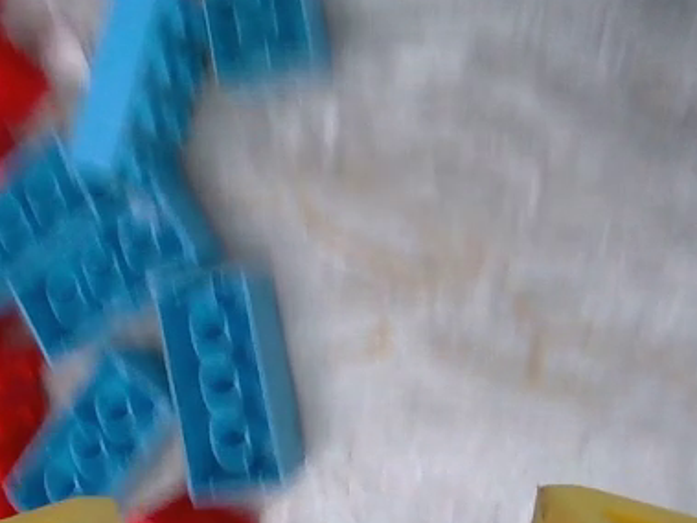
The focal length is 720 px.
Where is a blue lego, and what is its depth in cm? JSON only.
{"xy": [225, 372], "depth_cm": 21.8}
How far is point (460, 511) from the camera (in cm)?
21.5
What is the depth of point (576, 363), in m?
0.206
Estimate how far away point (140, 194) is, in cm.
22.5
